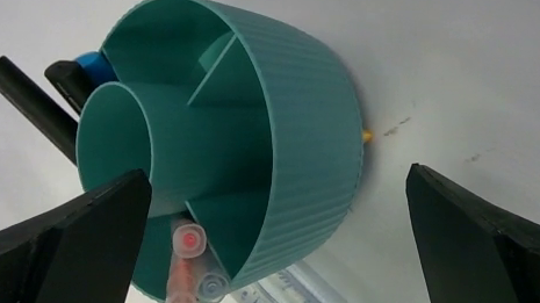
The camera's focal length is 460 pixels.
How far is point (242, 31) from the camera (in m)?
0.190
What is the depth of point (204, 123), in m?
0.208
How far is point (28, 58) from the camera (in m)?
0.523
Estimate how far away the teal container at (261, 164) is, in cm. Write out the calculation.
Actual span: about 14.4 cm
Edges: (148, 0), (286, 266)
Span in the image = sqrt((286 - 148)^2 + (266 - 0)^2) = 300 px
Depth = focal length * actual span / span in the image = 460 * 14.4 / 300 = 22.1 cm
